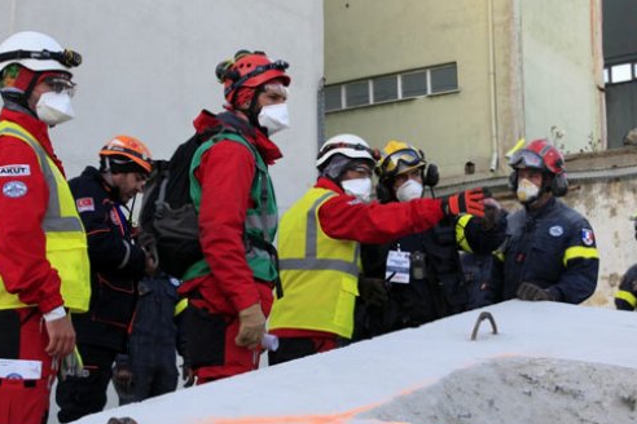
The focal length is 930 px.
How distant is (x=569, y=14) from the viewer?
649 inches

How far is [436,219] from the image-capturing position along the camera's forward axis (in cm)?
349

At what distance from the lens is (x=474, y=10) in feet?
48.6

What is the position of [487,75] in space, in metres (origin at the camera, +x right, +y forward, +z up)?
(2.68, 14.59, 2.16)

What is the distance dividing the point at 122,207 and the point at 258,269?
151cm

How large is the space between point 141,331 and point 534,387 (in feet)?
13.6

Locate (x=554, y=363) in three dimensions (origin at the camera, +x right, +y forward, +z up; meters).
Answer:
(0.67, 2.58, -0.43)

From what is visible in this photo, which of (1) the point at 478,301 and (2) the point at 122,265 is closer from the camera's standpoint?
(2) the point at 122,265

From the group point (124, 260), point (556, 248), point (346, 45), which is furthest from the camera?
point (346, 45)

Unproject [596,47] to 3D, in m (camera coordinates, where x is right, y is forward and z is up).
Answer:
(5.22, 17.28, 3.11)

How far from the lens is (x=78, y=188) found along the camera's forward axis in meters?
4.27

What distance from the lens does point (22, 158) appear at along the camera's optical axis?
3.12 metres

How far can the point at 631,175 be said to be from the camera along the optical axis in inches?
436

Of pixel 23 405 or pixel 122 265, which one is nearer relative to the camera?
pixel 23 405

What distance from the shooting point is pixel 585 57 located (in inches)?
671

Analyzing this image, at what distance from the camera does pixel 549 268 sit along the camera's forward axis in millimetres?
4777

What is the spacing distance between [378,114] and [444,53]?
60.0 inches

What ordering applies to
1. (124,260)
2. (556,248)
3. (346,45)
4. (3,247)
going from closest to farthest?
(3,247), (124,260), (556,248), (346,45)

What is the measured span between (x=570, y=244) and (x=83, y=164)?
15.2 feet

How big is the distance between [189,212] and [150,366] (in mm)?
2874

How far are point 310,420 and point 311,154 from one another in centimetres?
875

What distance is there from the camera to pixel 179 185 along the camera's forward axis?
363 centimetres

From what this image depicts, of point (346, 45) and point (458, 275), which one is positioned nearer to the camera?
point (458, 275)
